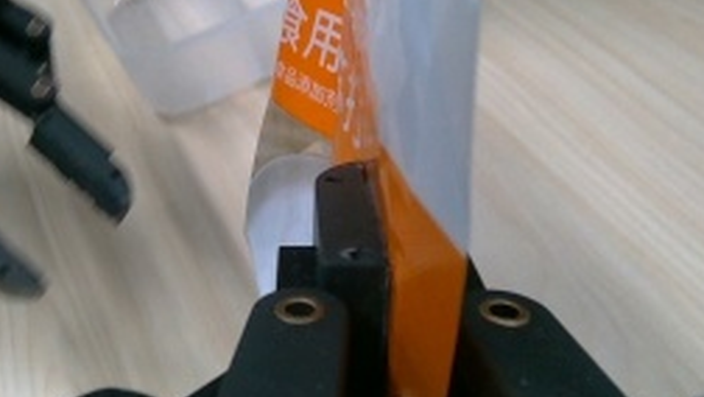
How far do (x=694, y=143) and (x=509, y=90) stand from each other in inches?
3.30

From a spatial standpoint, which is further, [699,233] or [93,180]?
[699,233]

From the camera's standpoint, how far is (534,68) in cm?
31.8

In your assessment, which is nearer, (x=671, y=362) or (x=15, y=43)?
(x=15, y=43)

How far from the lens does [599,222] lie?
0.848 feet

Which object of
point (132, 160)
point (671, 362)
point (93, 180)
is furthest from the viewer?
point (132, 160)

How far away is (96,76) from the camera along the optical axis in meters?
0.336

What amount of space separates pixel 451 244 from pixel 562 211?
0.706ft

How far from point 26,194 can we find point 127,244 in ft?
0.219

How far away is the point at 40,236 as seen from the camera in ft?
0.883

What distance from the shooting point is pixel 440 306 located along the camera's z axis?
2.58 inches

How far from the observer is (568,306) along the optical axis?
237mm

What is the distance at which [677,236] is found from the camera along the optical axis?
253 mm

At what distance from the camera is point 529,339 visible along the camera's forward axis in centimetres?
6.8

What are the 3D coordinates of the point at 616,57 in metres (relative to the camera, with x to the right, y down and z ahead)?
(0.135, -0.073, 0.320)

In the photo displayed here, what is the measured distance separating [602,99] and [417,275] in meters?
0.265

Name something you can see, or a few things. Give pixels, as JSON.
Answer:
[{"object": "bag", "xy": [412, 51]}]

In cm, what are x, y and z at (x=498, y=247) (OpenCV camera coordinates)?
(5.9, 2.0, 25.4)
